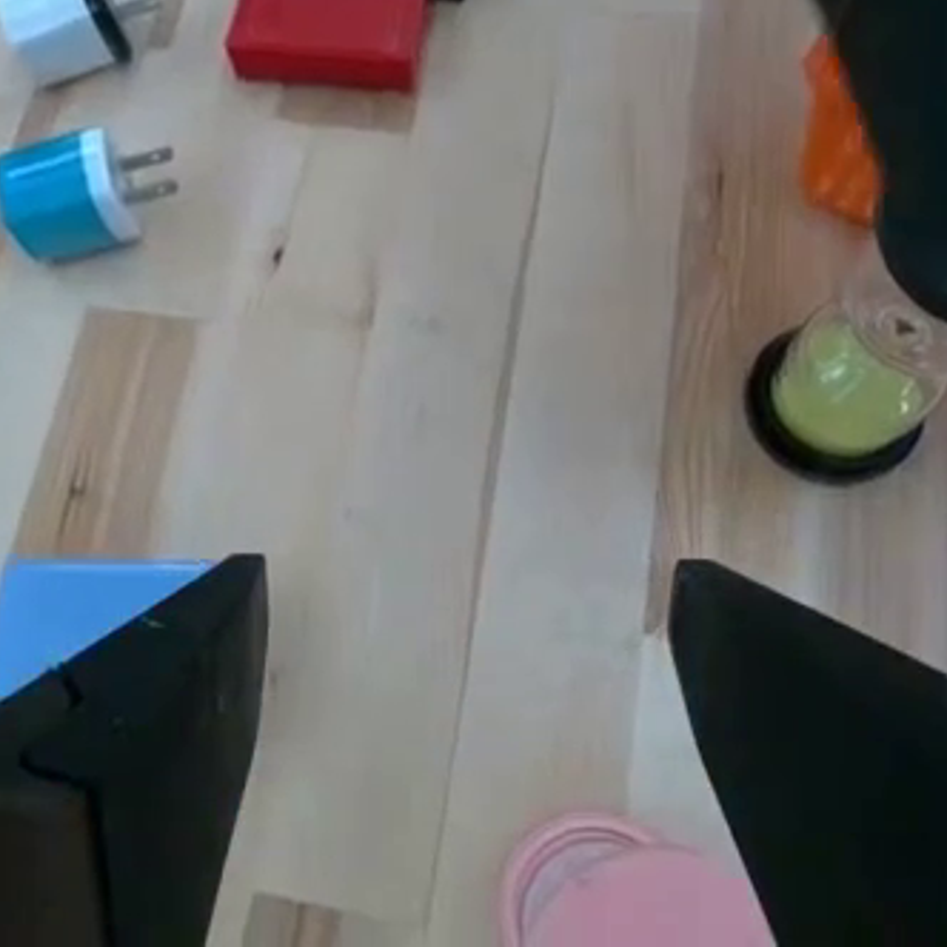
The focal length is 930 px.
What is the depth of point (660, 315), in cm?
27.2
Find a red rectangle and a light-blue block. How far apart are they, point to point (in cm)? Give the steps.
Red rectangle: at (329, 29), depth ≈ 29.7 cm
Light-blue block: at (69, 603), depth ≈ 23.2 cm
Difference in the image plane ≈ 18.3 cm
Depth difference = 29.7 - 23.2 = 6.5 cm
Total distance = √(difference in the image plane² + depth difference²) = √(18.3² + 6.5²) = 19.4 cm
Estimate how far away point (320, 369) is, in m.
0.276
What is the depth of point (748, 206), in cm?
28.2
